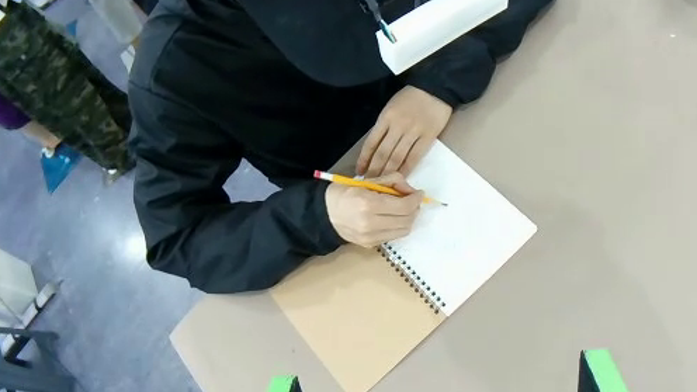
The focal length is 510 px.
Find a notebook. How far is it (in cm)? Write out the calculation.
Position in the image: (361, 305)
Opposite edges: (312, 348), (492, 186)
Span in pixels = sqrt((492 - 312)**2 + (348 - 186)**2) = 242 px
Real span ~ 27.8 cm
Depth = focal length * real span / span in pixels = 510 * 27.8 / 242 = 58.6 cm
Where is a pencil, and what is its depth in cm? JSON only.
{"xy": [349, 183], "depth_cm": 52.3}
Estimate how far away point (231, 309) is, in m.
0.615
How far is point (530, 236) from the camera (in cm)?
54.7
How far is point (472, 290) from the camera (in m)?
0.543
